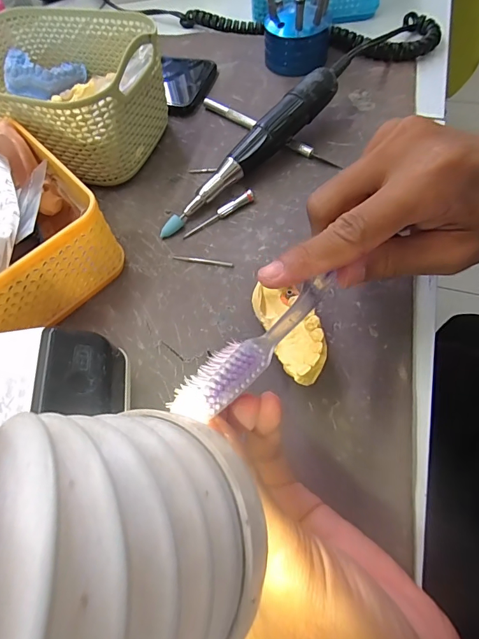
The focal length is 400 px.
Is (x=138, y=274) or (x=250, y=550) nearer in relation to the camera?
(x=250, y=550)

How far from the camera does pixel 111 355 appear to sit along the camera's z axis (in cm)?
19.5

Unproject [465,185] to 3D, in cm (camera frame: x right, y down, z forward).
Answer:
(9.3, -5.7, 16.8)

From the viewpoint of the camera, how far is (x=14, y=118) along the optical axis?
25.2 cm

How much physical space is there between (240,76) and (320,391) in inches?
11.90

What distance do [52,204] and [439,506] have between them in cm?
44.5

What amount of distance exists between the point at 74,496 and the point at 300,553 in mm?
96

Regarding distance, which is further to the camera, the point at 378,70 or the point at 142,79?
the point at 378,70

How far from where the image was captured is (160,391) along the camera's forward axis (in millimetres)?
233

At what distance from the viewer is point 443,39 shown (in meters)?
0.354

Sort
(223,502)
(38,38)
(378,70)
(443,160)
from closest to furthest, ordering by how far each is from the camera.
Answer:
(223,502), (443,160), (38,38), (378,70)

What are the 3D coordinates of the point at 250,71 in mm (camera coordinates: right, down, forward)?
(10, -241, 358)

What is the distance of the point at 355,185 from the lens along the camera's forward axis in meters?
0.183

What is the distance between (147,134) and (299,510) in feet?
0.877

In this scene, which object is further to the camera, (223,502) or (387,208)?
(387,208)

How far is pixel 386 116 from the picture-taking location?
0.317 meters

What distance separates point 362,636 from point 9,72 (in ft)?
1.310

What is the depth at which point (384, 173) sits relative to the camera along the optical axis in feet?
0.587

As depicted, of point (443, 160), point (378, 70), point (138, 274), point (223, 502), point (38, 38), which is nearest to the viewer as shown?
point (223, 502)

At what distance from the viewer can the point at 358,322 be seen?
0.804 ft

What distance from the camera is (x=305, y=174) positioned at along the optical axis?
298 mm

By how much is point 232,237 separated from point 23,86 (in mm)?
216

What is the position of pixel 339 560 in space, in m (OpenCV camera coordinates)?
(0.031, 0.076, 0.146)
